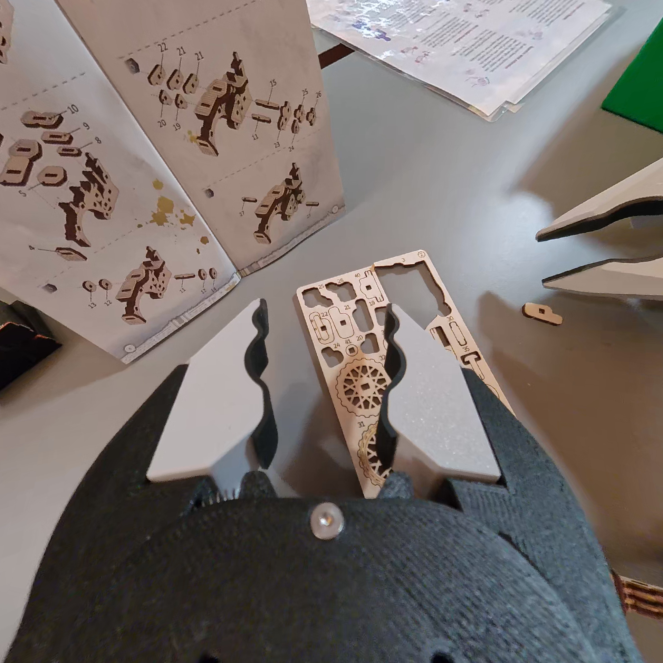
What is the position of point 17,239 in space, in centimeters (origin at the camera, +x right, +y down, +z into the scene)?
(-12.8, -3.7, 11.4)

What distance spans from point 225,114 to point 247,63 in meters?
0.023

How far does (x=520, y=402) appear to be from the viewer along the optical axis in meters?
0.154

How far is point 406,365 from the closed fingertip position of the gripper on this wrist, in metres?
0.070

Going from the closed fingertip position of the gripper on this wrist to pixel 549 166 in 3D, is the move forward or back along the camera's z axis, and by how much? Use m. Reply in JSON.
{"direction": "forward", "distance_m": 0.060}

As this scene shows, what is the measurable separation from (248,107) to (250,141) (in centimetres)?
1.4

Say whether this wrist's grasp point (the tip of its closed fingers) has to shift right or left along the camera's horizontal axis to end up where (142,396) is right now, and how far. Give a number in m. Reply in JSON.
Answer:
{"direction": "left", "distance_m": 0.109}

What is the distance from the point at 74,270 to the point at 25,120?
0.187ft

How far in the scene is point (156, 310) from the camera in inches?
6.30

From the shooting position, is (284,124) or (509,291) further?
(509,291)

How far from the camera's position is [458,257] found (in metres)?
0.188

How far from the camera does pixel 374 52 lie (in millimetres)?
269

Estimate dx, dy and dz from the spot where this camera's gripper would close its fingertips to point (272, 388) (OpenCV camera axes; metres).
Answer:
(-0.034, 0.048, 0.008)

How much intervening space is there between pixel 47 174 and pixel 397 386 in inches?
6.12

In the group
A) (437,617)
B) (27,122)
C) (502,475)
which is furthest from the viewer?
(27,122)

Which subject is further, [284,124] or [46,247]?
[284,124]

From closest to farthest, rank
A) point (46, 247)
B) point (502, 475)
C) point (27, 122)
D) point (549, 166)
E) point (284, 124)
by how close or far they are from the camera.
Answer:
point (502, 475)
point (27, 122)
point (46, 247)
point (284, 124)
point (549, 166)

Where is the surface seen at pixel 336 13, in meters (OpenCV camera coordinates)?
(0.006, -0.336, 0.294)

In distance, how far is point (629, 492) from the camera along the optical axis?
137 millimetres

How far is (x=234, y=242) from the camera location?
0.554 ft

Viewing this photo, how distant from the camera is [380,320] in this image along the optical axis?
0.572ft

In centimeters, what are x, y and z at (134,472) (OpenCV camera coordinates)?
(-4.3, 3.1, 6.1)

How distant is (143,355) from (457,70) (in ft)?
1.159

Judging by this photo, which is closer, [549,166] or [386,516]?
[386,516]

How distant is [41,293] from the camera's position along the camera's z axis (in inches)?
4.98

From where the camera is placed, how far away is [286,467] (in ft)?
0.477

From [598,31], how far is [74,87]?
0.442 metres
